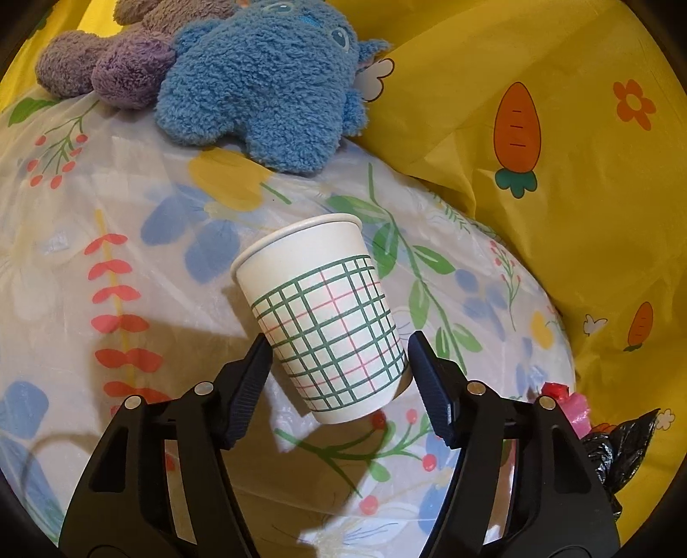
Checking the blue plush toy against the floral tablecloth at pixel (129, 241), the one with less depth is the floral tablecloth.
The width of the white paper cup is 0.052 m.
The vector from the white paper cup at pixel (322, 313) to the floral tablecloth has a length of 0.119 m.
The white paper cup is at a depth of 0.092 m.
